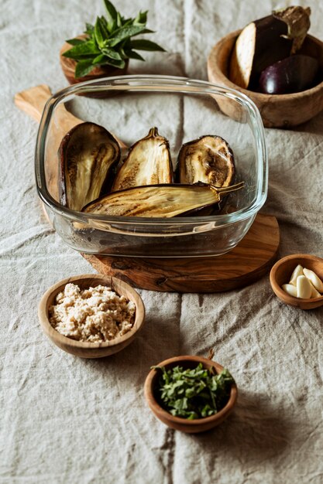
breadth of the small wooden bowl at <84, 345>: 93 millimeters
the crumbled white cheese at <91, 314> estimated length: 77 millimeters
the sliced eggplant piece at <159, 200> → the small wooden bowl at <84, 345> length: 166 millimeters
